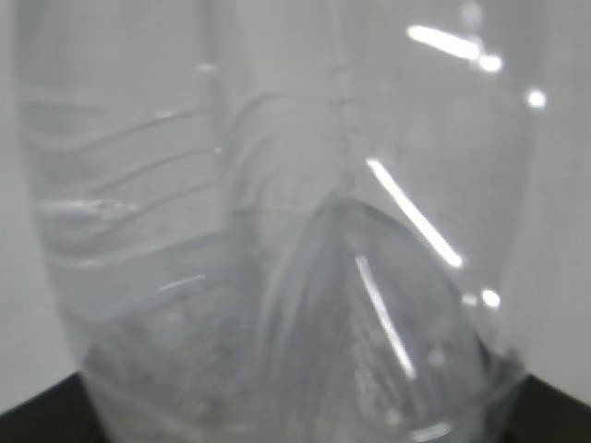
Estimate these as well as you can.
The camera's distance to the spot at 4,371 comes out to 28 cm.
